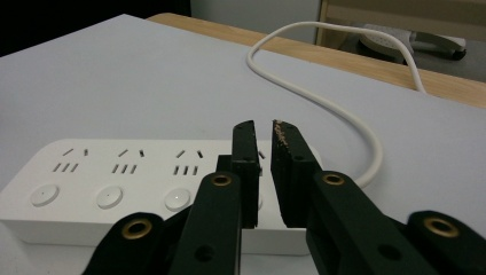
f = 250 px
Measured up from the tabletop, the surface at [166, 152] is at 3.2 cm.
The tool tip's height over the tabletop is 7.2 cm.
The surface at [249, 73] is 0.0 cm above the tabletop.
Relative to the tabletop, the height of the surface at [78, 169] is 3.1 cm.
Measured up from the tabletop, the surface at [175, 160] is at 3.2 cm.
